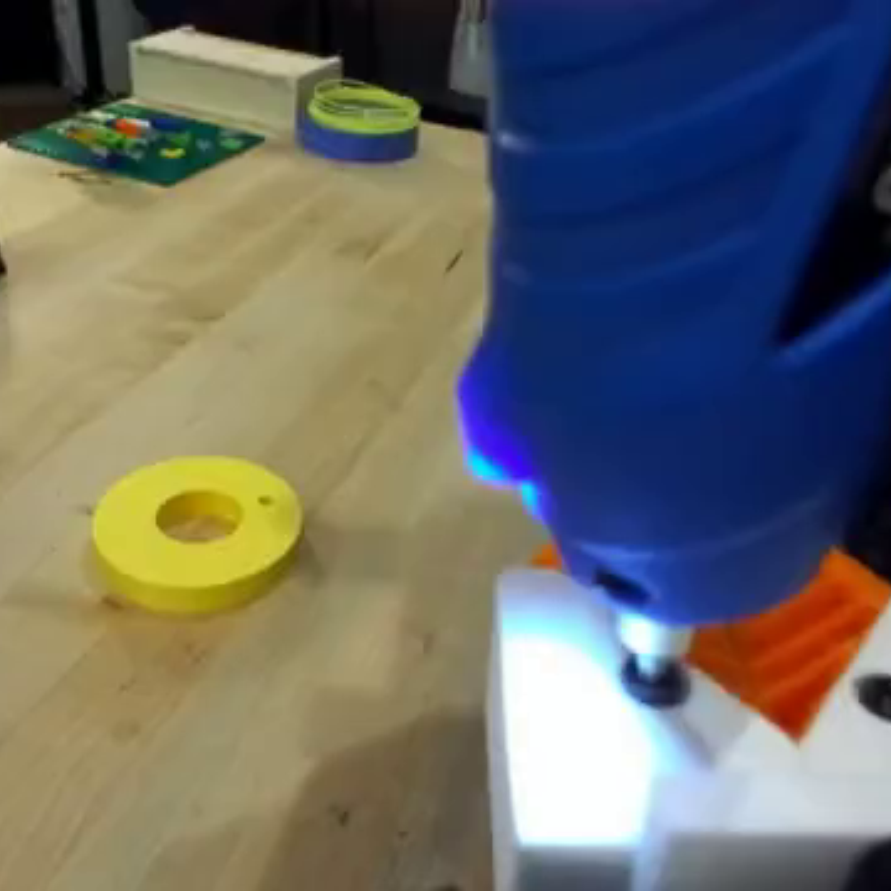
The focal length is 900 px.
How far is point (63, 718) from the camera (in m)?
0.324
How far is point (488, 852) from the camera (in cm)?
30.1
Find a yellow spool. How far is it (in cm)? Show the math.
Location: (169, 572)
Endpoints: (92, 535), (298, 535)
Apparent span = 298 - 92 = 206 px
Physical span ≈ 8.5 cm
Distance from the camera = focal length × physical span / apparent span = 900 × 8.5 / 206 = 37.1 cm
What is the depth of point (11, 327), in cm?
53.9
